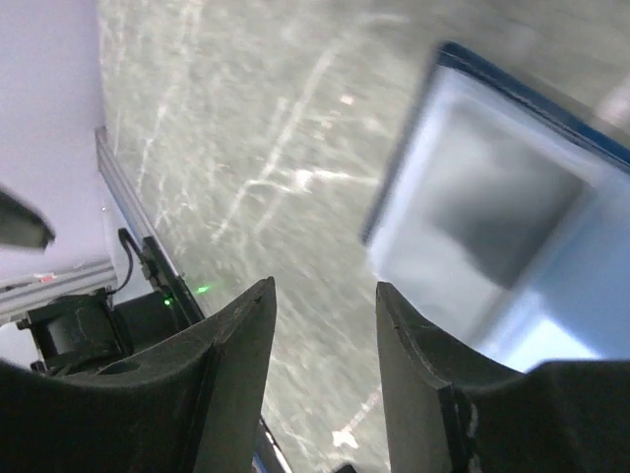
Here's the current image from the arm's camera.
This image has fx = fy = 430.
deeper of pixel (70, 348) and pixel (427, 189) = pixel (70, 348)
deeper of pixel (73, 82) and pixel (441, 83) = pixel (73, 82)
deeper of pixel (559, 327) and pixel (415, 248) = pixel (415, 248)
